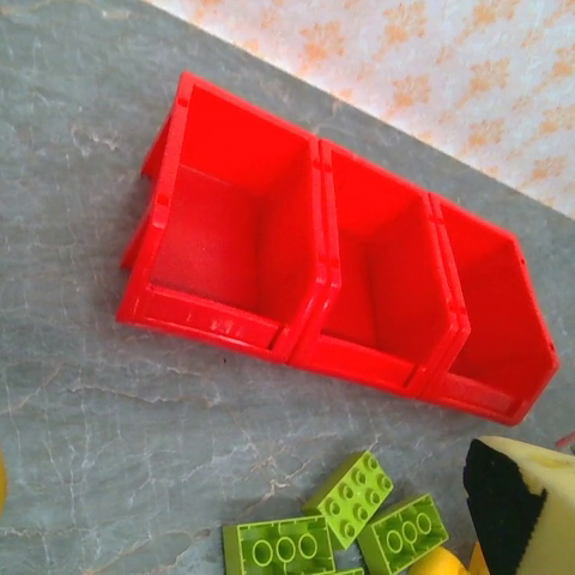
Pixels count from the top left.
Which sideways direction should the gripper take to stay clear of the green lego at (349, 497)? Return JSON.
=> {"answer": "left"}
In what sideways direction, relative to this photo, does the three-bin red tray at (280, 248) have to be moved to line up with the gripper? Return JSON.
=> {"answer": "left"}
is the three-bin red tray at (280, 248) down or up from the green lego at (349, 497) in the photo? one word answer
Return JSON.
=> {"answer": "up"}
